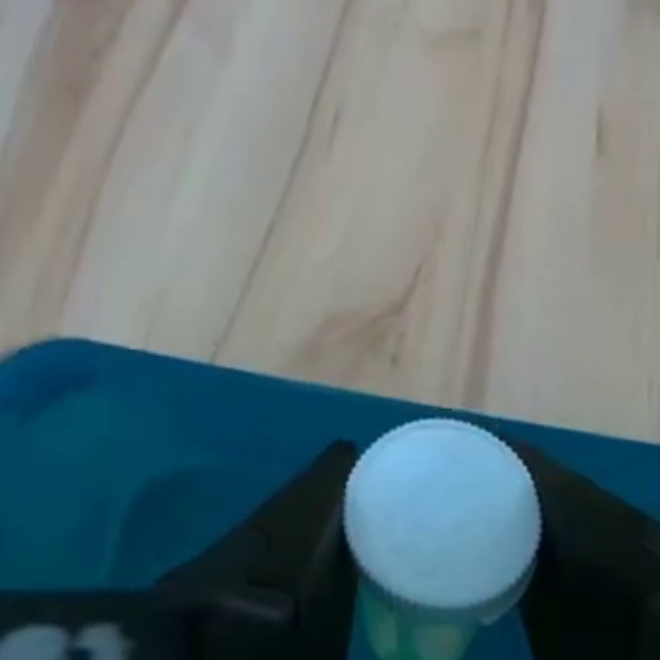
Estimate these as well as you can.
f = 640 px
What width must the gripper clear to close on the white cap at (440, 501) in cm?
2.5 cm
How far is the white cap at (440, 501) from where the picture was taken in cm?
8.2 cm
